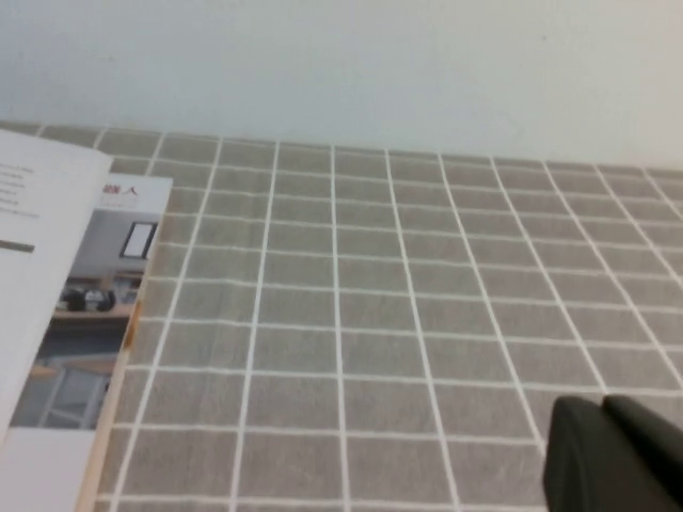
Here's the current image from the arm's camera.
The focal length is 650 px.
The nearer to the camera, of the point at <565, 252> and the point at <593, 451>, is the point at <593, 451>.
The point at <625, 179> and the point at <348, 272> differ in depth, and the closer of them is the point at <348, 272>.
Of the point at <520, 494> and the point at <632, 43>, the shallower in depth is the point at <520, 494>.
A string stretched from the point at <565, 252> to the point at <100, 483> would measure 35.2 cm.
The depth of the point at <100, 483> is 28.0 cm.
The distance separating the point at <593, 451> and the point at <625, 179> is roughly 56.0 cm.
